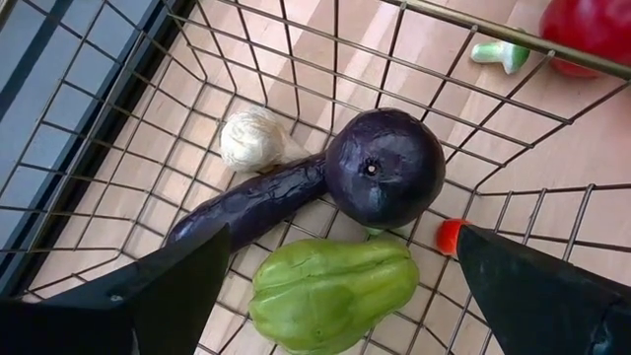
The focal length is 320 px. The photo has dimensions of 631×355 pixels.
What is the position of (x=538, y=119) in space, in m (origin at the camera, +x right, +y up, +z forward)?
(0.162, 0.045, 0.233)

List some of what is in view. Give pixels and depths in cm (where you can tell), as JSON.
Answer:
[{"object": "green squash", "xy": [330, 290], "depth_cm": 17.8}, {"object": "eggplant", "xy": [246, 206], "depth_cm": 20.7}, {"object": "purple round fruit", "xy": [384, 169], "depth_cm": 16.6}, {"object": "white garlic", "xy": [250, 138], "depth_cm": 21.0}, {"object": "wire basket", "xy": [295, 59]}]

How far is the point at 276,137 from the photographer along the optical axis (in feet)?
0.725

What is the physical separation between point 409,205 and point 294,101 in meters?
0.134

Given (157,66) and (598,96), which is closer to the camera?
(598,96)

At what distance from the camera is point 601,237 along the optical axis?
218mm

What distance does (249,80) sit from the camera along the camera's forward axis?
264 millimetres

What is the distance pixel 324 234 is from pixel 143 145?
6.62 inches

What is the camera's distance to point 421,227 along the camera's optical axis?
0.761 ft

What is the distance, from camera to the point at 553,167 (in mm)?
227

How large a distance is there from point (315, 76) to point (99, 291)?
229 mm

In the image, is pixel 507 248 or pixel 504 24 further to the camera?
pixel 504 24

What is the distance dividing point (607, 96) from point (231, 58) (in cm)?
24.7

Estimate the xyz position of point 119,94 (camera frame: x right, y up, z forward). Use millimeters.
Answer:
(-163, 71, 259)

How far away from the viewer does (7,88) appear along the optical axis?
28.5 cm

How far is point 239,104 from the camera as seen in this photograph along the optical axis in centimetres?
26.2

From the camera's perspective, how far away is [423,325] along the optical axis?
0.223m

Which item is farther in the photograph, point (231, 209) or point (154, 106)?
point (154, 106)
